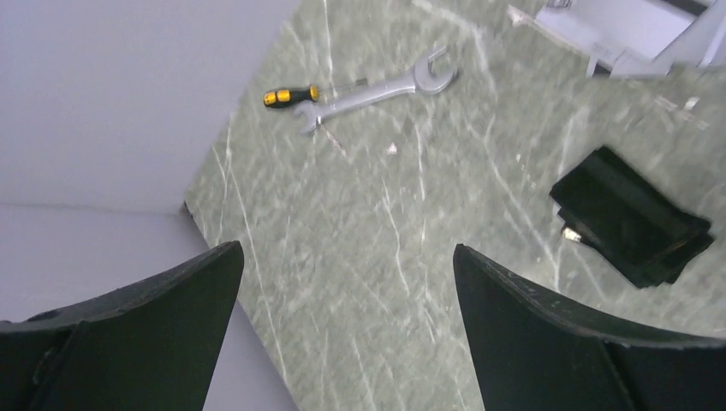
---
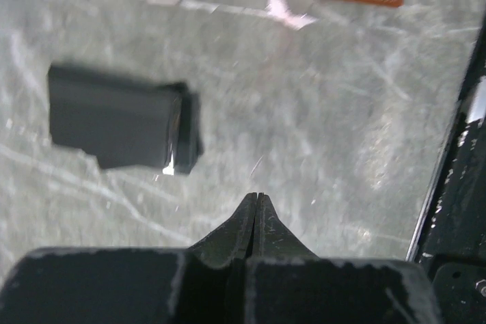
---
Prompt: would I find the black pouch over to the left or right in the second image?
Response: left

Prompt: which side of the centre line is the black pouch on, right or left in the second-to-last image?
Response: right

